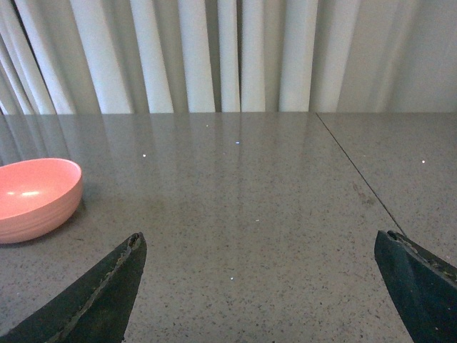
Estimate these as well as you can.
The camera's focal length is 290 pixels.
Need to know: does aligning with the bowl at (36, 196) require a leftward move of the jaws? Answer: yes
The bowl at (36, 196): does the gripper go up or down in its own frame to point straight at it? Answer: down
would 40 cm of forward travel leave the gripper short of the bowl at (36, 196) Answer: no
